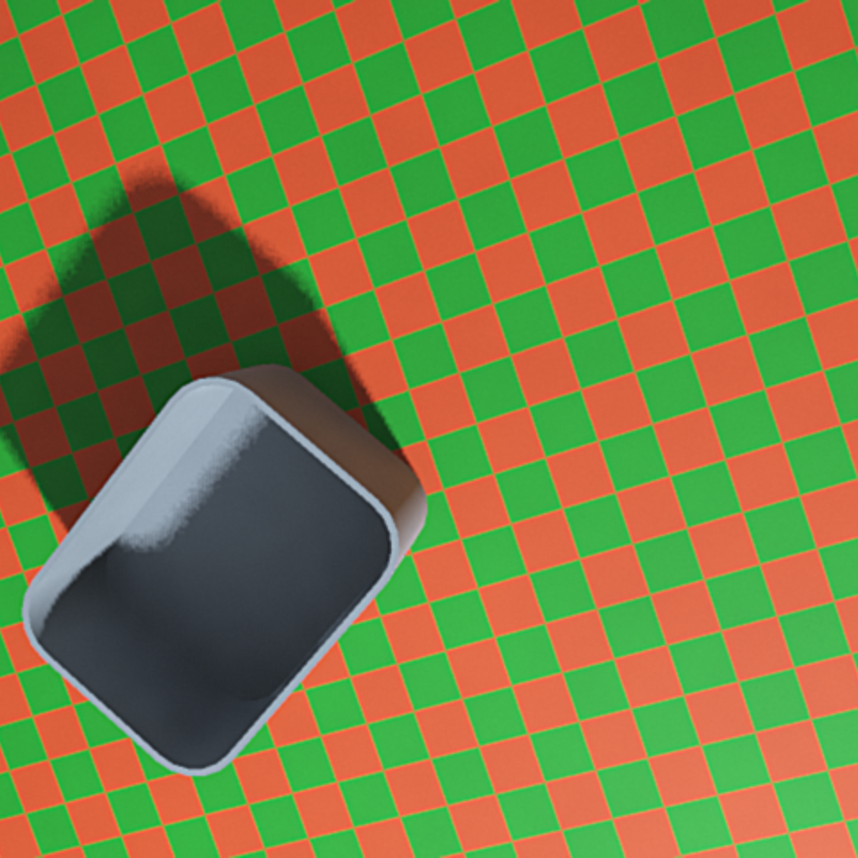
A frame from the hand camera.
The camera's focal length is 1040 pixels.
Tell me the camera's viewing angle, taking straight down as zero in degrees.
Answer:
about 11°
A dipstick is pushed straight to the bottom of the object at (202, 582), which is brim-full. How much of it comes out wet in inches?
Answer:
about 1.6 inches
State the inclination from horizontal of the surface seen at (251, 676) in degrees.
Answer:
about 0°
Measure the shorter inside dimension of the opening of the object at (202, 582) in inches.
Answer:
about 2.3 inches
